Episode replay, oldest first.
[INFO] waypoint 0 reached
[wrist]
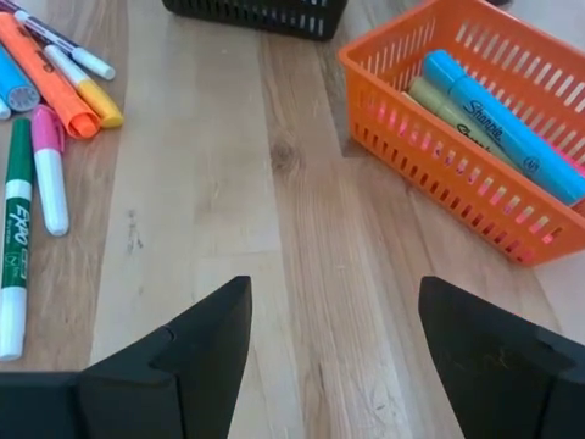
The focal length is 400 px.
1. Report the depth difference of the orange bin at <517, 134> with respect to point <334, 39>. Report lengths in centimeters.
-9.2cm.
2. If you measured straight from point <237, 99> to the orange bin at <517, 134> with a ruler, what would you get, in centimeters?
16.7cm.
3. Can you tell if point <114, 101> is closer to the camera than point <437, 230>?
No.
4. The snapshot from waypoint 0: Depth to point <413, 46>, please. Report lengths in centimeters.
24.2cm.
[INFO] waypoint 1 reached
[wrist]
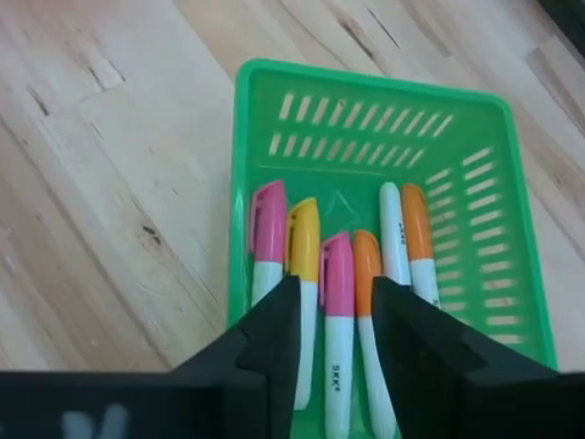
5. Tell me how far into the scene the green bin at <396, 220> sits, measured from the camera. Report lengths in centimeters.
18.6cm.
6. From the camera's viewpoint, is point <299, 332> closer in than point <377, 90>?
Yes.
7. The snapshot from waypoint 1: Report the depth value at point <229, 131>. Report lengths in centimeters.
19.3cm.
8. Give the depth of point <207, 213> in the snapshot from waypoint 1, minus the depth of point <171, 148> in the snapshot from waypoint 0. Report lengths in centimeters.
-5.2cm.
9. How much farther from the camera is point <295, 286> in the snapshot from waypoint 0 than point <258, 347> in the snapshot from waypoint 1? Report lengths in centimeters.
12.5cm.
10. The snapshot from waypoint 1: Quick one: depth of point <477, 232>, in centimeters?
16.8cm.
